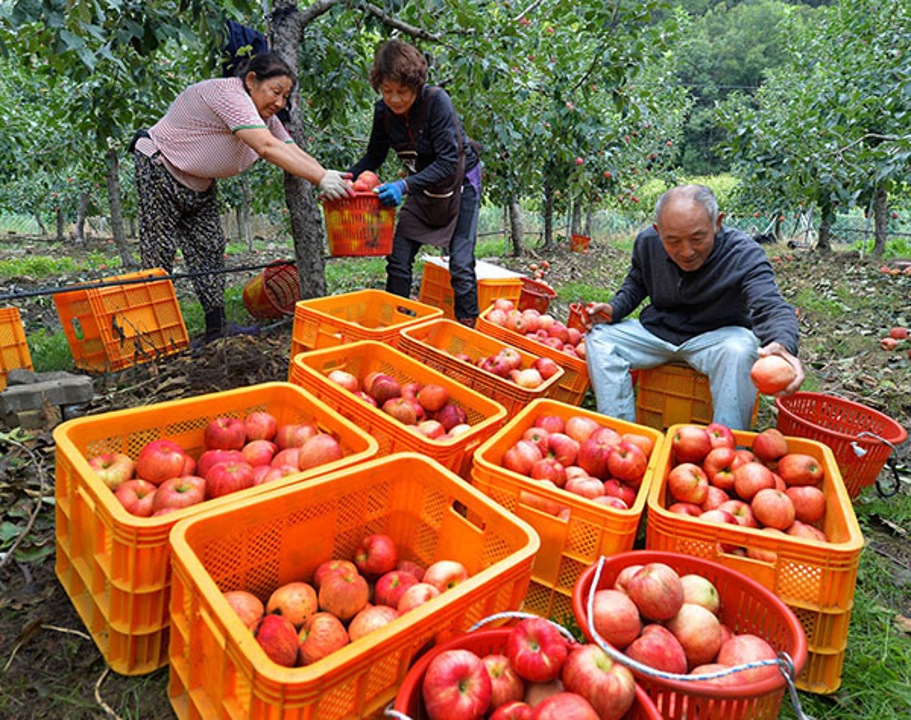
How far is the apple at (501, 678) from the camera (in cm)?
146.9
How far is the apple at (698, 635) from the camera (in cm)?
169.1
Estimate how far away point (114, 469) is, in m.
2.195
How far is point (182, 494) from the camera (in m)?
2.082
